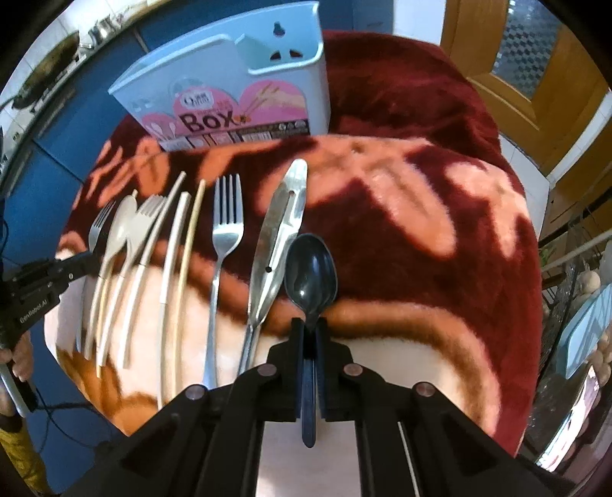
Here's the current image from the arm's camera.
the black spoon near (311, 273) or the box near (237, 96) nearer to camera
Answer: Should be the black spoon.
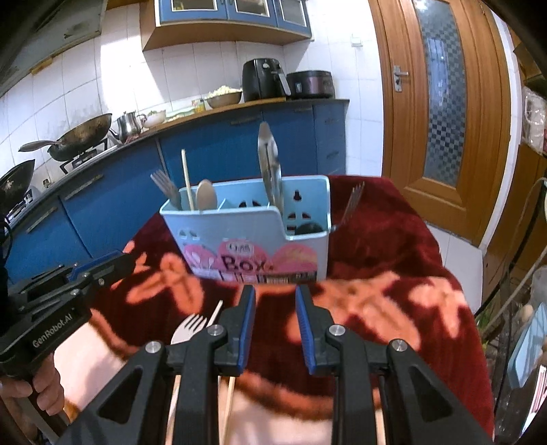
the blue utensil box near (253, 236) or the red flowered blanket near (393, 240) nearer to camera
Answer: Should be the blue utensil box.
